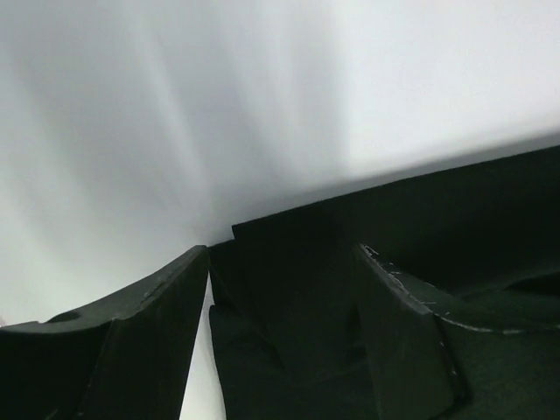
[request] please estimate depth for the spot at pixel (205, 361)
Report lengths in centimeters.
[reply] roughly 20 centimeters
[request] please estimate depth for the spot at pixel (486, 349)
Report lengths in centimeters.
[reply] roughly 5 centimeters
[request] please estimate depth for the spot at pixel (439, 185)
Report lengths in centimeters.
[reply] roughly 15 centimeters
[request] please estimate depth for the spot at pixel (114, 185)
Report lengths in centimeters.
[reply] roughly 15 centimeters
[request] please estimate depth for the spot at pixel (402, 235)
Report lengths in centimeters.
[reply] roughly 16 centimeters
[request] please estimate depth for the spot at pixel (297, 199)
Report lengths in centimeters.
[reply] roughly 16 centimeters
